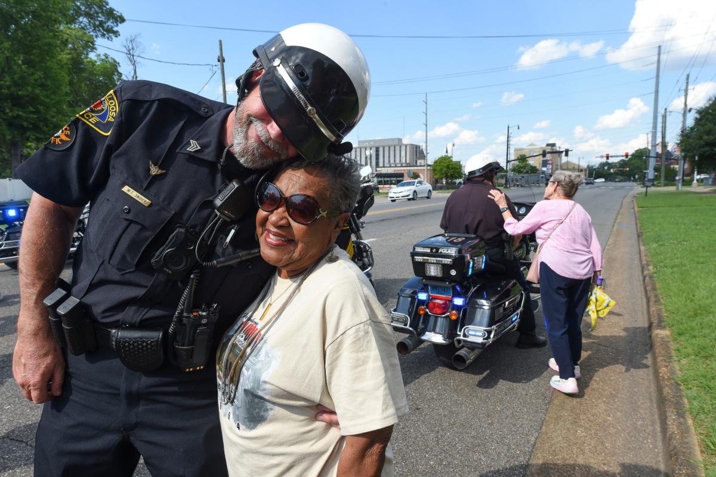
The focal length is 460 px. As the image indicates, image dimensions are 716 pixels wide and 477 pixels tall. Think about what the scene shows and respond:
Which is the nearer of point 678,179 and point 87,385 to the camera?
point 87,385

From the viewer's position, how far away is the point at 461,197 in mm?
4613

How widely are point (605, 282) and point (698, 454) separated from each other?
18.0 ft

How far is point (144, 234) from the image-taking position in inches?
58.6

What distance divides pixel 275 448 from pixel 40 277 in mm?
1018

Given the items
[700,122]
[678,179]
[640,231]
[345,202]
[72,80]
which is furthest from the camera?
[678,179]

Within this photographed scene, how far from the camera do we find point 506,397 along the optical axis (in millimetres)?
3627

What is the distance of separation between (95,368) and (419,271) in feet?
9.75

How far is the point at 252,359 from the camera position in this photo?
4.50 feet

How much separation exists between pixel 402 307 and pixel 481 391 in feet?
3.13

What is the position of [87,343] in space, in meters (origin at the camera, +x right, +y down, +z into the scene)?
(-0.90, 0.35, 1.52)

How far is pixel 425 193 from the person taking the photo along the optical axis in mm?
31875

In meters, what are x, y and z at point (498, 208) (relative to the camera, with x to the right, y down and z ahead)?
(1.35, -0.29, 4.41)

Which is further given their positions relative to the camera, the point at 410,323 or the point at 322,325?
the point at 410,323

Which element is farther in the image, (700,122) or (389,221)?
(700,122)

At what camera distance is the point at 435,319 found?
3990 millimetres

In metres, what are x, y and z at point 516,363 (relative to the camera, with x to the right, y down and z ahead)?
(1.48, 1.17, 4.29)

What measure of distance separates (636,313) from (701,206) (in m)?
19.9

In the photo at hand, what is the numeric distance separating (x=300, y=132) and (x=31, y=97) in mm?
26693

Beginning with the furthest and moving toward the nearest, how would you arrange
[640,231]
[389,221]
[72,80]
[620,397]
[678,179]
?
[678,179] > [72,80] > [389,221] > [640,231] > [620,397]

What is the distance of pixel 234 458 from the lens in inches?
57.7

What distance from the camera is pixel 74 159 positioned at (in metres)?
1.56

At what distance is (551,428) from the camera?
3.18 m
